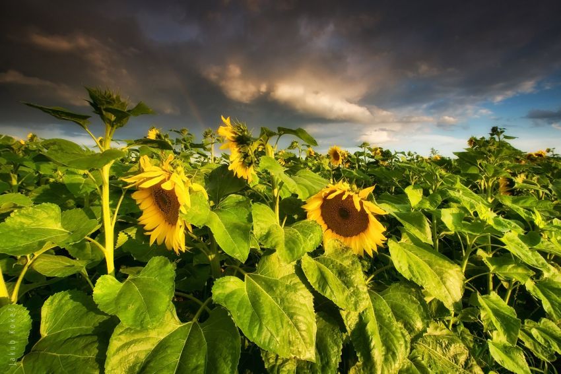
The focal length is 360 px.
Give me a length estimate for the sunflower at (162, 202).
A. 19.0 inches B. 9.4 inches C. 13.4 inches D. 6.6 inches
B
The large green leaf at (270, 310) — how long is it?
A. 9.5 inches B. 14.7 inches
A
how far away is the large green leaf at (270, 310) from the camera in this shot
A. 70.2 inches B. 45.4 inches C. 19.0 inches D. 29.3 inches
D
